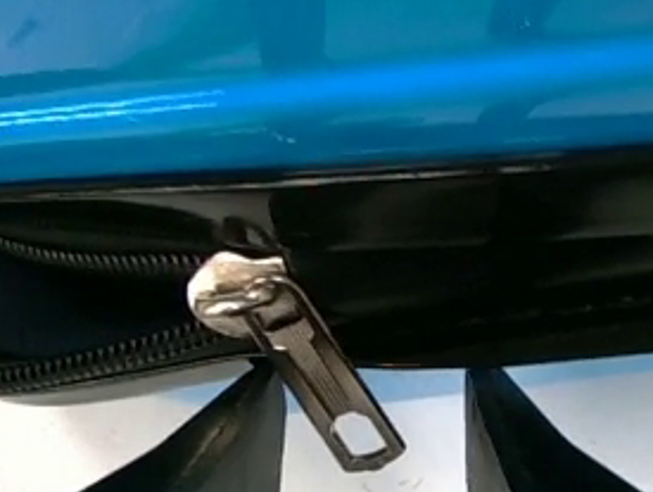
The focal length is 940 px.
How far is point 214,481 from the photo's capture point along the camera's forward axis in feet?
0.318

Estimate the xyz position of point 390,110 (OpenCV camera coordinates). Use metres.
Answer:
(0.008, -0.016, 0.115)

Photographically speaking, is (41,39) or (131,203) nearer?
(41,39)

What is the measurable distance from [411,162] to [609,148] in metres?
0.026

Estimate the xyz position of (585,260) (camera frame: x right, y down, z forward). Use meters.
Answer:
(0.040, 0.002, 0.144)

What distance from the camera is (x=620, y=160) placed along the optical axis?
0.387 ft

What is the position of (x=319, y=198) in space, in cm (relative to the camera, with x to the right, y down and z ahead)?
(-0.1, -0.7, 13.3)

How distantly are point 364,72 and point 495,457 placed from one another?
4.6 centimetres

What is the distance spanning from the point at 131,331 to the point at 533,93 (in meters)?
0.086

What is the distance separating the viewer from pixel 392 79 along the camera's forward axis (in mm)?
109

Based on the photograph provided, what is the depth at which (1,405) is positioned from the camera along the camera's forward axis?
1.022 ft

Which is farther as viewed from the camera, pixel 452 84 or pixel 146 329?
pixel 146 329

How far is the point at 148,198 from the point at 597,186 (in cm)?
6.5

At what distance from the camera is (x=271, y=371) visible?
0.144m

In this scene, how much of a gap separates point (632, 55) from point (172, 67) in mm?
52

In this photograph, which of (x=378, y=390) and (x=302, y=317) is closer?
(x=302, y=317)

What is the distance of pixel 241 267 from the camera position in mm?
147

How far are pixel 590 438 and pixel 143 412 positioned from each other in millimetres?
134

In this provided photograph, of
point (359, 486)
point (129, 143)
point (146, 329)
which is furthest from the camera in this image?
point (359, 486)

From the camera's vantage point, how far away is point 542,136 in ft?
0.382

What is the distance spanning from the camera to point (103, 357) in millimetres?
163

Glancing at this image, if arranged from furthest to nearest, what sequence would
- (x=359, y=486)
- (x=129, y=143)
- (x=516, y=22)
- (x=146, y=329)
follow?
1. (x=359, y=486)
2. (x=146, y=329)
3. (x=129, y=143)
4. (x=516, y=22)

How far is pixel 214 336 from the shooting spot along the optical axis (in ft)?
0.504
